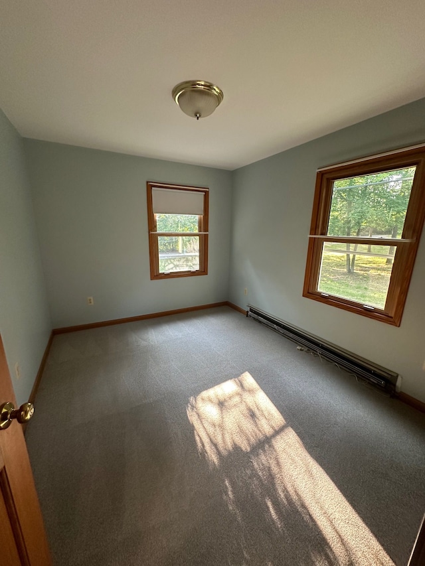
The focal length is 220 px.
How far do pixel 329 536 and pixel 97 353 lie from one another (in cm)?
242

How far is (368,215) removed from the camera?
2.06 meters

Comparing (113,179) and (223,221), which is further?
(223,221)

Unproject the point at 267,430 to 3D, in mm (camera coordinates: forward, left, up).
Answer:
(1598, -391, -1057)

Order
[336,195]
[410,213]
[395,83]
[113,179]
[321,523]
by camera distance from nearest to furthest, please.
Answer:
1. [321,523]
2. [395,83]
3. [410,213]
4. [336,195]
5. [113,179]

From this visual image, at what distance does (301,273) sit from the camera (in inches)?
107

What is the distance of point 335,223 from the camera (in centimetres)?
235

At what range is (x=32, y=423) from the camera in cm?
162

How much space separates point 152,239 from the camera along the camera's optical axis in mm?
3291

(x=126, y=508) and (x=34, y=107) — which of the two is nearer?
(x=126, y=508)

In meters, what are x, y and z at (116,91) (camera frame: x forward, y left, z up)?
(1.59, 0.68, 1.35)

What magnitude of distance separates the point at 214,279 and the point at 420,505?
3.25m

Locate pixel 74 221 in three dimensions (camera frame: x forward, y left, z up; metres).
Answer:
(2.80, 1.72, 0.76)

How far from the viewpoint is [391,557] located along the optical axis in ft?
3.24

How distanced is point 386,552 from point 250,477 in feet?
2.09

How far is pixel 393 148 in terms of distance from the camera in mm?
1806

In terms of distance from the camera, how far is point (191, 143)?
8.38ft

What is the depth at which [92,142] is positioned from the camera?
8.36 ft

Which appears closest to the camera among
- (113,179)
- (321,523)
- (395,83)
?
(321,523)

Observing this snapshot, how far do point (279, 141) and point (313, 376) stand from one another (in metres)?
2.52

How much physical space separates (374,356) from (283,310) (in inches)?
44.6

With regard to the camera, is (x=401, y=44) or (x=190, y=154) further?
(x=190, y=154)

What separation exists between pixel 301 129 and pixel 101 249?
2.71m
